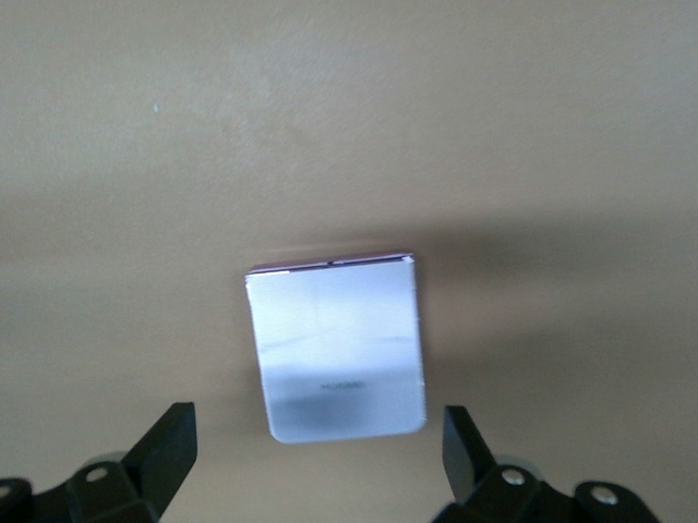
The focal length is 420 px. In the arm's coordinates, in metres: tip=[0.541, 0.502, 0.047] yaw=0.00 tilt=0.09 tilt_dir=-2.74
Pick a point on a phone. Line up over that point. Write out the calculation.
Phone: pixel (335, 349)
Spot straight below the gripper: (331, 387)
Gap right in the picture: about 0.002 m
Gap up in the picture: about 0.018 m
Picture right, in the arm's axes = (cos(yaw), sin(yaw)) = (cos(0.00), sin(0.00)) = (1.000, 0.000)
Picture up, in the arm's axes = (-sin(yaw), cos(yaw)) = (0.000, 1.000)
Move = gap right * picture right + gap up * picture up = 0.002 * (1.000, 0.000) + 0.018 * (0.000, 1.000) = (0.002, 0.018) m
Target = tip + move = (0.541, 0.502) + (0.002, 0.018) = (0.543, 0.520) m
Distance to move = sqrt(0.002^2 + 0.018^2) = 0.018 m
Lined up already (within 0.02 m)? 0.018 < 0.02, so yes
